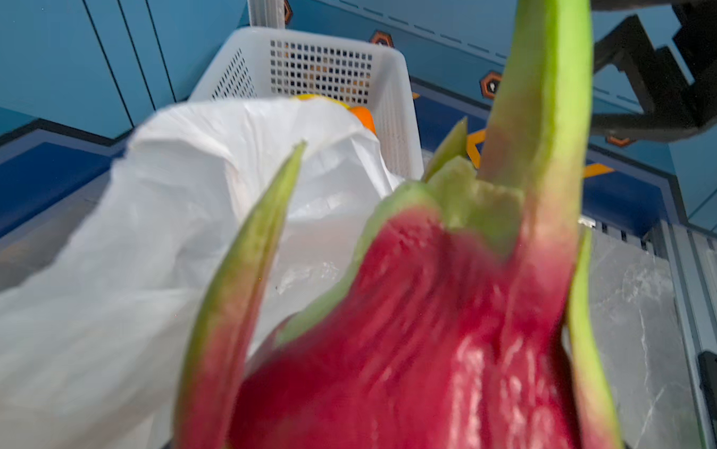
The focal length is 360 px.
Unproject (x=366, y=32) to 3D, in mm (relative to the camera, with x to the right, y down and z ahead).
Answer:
(15, -300, 575)

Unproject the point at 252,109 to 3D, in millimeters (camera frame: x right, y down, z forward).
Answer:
(-40, -42, 140)

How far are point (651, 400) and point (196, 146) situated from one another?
1.546 ft

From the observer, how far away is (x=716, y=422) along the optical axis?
1.125ft

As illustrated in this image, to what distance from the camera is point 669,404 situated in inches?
14.03

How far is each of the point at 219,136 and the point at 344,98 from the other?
51.3 cm

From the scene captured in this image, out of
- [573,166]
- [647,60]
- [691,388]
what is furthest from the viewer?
[691,388]

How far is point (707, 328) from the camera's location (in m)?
0.415

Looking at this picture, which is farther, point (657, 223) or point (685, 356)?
point (657, 223)

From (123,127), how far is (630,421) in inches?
26.79

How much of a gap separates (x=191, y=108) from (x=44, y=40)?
399 mm

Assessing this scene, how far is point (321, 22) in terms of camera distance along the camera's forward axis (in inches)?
23.71

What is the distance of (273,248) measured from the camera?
66mm

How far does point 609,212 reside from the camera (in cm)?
56.3

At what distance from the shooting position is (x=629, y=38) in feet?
0.552

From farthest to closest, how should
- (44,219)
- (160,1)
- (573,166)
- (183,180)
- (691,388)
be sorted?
(160,1)
(44,219)
(691,388)
(183,180)
(573,166)

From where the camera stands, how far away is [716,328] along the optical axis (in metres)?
0.416

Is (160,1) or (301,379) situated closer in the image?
(301,379)

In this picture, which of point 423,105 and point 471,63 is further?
point 423,105

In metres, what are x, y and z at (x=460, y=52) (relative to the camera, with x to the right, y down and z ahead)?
(0.159, -0.249, 0.520)

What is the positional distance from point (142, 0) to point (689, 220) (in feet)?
2.718

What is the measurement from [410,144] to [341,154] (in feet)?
0.866

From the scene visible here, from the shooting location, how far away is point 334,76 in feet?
1.949
